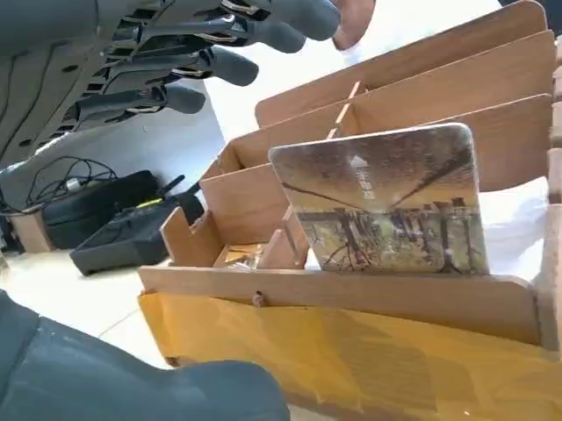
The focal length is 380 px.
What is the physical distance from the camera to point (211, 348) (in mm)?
194

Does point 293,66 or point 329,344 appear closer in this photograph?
point 329,344

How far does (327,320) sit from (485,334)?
0.166 feet

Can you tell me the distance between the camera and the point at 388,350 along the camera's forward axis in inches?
5.18

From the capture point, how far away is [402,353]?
0.423ft

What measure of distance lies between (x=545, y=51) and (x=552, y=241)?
12.2 cm

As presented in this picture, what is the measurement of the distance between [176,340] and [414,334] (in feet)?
0.450

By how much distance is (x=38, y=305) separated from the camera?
0.452 m

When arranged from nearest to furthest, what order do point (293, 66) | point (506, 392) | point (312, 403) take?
point (506, 392)
point (312, 403)
point (293, 66)

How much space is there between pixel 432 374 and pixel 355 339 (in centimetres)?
2.6

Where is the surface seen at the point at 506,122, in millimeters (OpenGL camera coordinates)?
(88, 35, -157)

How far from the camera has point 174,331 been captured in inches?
8.19

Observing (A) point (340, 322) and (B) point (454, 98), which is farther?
(B) point (454, 98)

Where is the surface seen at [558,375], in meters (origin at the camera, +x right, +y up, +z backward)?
(0.070, -0.042, -0.103)

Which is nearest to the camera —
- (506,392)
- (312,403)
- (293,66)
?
(506,392)

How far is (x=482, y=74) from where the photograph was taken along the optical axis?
0.196 m

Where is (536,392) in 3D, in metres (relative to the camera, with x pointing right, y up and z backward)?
(0.069, -0.050, -0.109)

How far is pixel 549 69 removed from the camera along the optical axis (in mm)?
183

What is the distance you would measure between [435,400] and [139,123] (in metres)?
0.826

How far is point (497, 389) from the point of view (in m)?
0.115

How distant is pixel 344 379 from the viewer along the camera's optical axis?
0.490 ft

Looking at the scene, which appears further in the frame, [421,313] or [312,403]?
[312,403]

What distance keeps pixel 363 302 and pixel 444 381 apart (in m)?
0.034
